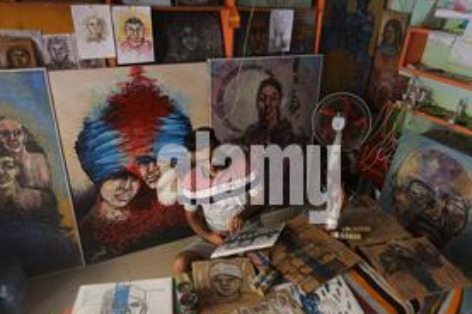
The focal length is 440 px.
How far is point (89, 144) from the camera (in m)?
2.314
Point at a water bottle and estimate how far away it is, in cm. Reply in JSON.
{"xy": [5, 290], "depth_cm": 213.8}
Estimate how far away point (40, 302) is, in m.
2.328
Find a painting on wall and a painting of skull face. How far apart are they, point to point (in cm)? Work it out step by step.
Painting on wall: at (126, 151), depth ≈ 244.0 cm
Painting of skull face: at (459, 207), depth ≈ 240.9 cm
Difference across the image ≈ 184.4 cm
Depth difference = 244.0 - 240.9 = 3.1 cm
Straight-line distance = √(difference across the image² + depth difference²) = √(184.4² + 3.1²) = 184.4 cm
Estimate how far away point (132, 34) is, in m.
2.206
